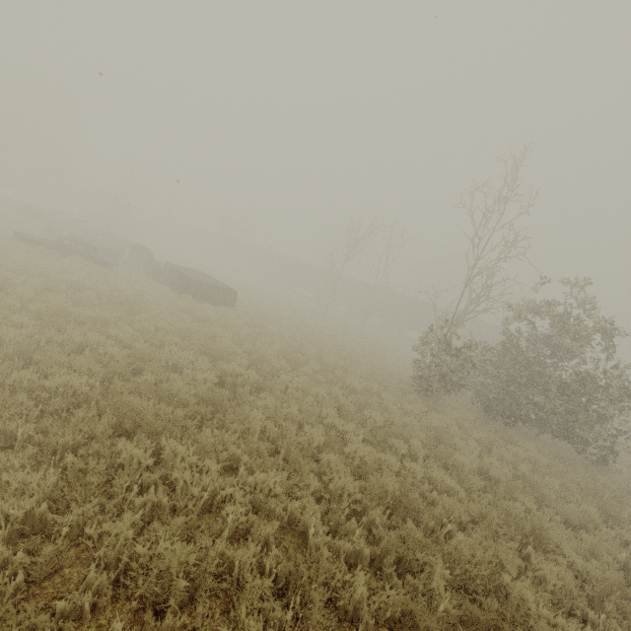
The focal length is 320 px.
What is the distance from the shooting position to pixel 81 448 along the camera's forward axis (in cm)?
470

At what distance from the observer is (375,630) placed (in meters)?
3.87

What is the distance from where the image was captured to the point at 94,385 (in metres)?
6.44

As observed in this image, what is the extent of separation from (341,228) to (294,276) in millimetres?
30841

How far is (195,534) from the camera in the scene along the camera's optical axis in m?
3.91

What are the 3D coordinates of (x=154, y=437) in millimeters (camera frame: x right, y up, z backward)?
(-2766, -2089, -5414)

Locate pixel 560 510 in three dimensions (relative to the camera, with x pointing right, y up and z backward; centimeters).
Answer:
(619, -492, -797)

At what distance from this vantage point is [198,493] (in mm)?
4617

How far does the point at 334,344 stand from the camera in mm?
19438

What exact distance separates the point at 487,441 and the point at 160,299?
14.8m

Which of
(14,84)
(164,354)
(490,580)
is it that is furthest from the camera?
(14,84)

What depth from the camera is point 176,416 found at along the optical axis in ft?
19.1

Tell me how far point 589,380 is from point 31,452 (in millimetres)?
15554

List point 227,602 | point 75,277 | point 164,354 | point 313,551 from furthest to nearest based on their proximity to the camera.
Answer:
point 75,277, point 164,354, point 313,551, point 227,602

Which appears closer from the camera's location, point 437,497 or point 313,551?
point 313,551

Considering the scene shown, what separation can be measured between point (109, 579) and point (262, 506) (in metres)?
2.25

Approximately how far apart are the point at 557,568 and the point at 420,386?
842cm

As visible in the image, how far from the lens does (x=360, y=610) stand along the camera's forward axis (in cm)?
385

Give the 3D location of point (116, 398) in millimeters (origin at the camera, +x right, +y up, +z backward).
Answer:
(-3572, -1498, -5672)

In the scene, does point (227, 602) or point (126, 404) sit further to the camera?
point (126, 404)

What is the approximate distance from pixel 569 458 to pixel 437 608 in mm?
13308

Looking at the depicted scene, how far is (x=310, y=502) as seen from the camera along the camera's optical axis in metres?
5.22

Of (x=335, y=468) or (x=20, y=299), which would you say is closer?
(x=335, y=468)
